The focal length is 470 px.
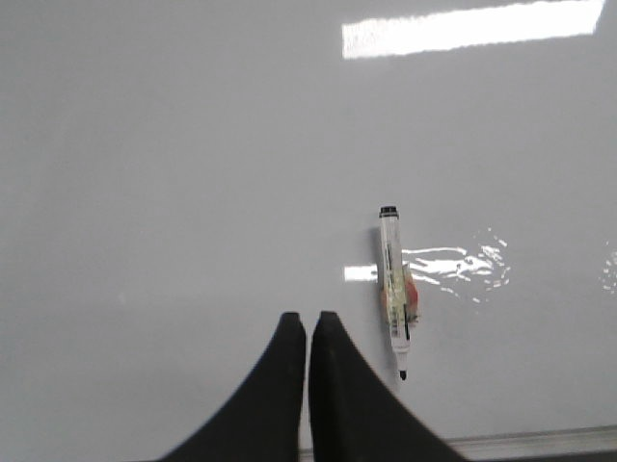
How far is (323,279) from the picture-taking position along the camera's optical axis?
0.401m

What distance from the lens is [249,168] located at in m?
0.418

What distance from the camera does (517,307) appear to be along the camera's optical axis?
0.401 m

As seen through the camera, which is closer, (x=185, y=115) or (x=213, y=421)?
(x=213, y=421)

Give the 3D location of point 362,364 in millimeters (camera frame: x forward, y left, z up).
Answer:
(87, -10, -28)

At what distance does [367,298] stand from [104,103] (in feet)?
0.951

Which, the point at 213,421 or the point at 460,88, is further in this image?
the point at 460,88

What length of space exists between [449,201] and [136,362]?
0.295 metres

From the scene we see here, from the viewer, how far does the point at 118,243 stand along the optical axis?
0.408 m

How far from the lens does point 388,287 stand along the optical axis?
0.376 m

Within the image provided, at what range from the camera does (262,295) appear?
0.400 m

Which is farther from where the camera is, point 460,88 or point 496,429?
point 460,88

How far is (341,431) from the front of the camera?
0.223ft

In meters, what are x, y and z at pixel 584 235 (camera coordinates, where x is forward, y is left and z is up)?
(0.408, -0.235, -0.020)

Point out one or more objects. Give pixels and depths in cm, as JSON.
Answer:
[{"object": "marker", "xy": [395, 295], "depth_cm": 37.4}, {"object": "whiteboard", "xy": [192, 173], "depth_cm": 41.7}]

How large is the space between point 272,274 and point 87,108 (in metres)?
0.224

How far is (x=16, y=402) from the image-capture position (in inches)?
15.23

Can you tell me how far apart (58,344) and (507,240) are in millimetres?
385
